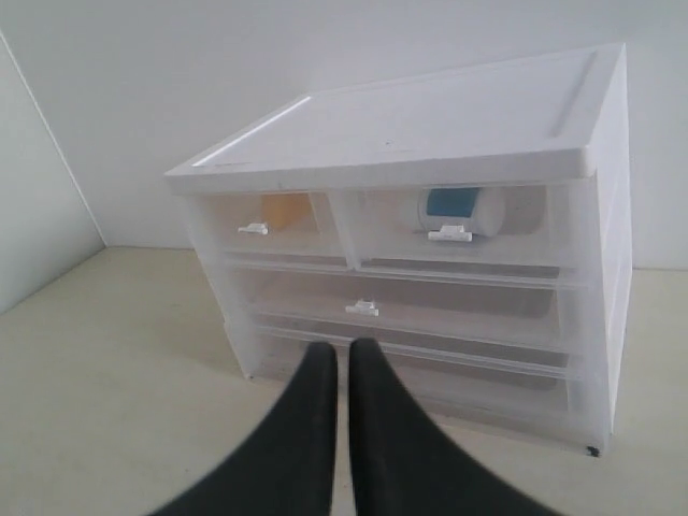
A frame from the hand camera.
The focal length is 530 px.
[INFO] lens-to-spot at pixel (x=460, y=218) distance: 0.37 m.
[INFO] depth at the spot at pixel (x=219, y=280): 0.51 m.
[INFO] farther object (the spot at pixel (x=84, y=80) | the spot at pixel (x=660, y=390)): The spot at pixel (x=84, y=80).
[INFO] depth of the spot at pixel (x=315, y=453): 0.07 m.
